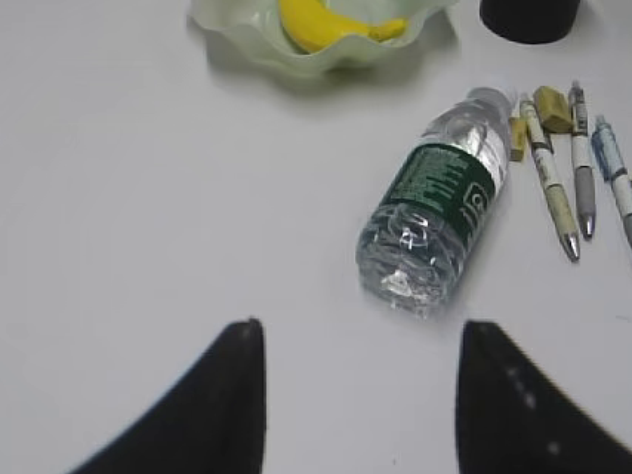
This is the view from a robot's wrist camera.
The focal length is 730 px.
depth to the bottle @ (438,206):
38.8 cm.
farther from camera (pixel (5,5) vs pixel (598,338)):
Pixel (5,5).
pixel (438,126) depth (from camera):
43.6 cm.
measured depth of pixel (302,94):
52.4 cm.
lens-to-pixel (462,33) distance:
57.3 cm.
